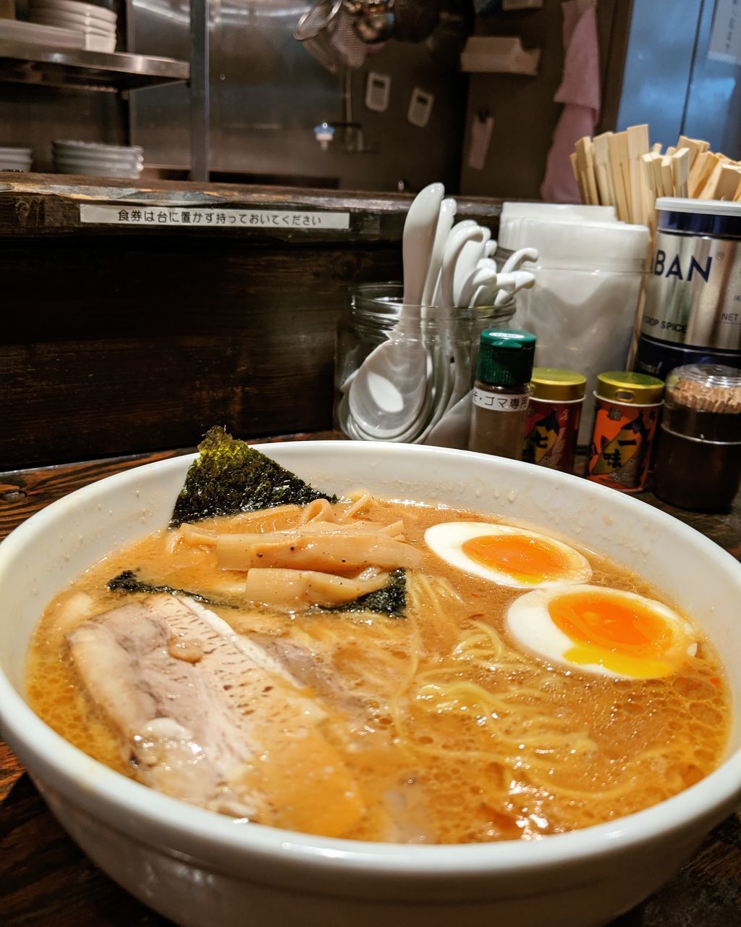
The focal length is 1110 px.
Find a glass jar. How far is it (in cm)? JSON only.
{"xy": [409, 346], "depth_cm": 65.9}
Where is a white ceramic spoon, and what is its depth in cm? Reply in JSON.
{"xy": [403, 350], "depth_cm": 66.1}
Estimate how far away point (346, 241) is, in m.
0.724
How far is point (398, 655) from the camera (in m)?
0.453
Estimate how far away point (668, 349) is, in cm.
68.3
